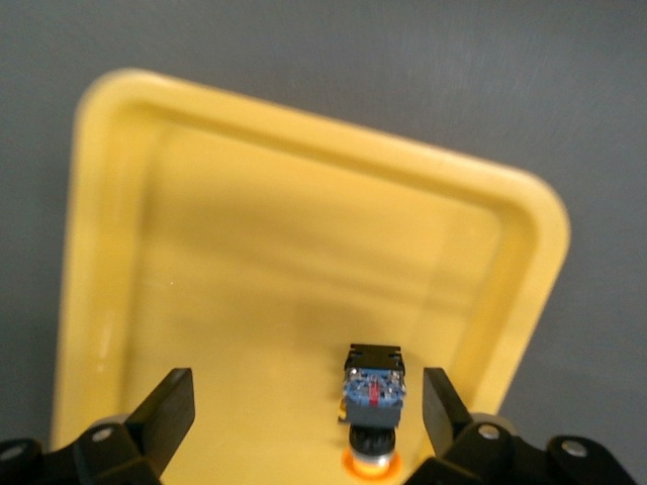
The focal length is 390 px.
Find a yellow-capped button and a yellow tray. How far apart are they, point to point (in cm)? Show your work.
Yellow-capped button: pixel (374, 399), depth ≈ 22.6 cm
Yellow tray: pixel (254, 263), depth ≈ 24.8 cm
Gap in the image plane ≈ 10.7 cm
Depth gap = 24.8 − 22.6 = 2.2 cm
Distance = √(gap in the image plane² + depth gap²) = √(10.7² + 2.2²) = 10.9 cm
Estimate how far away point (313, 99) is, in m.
0.222
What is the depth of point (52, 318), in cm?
28.1
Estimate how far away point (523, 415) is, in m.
0.251
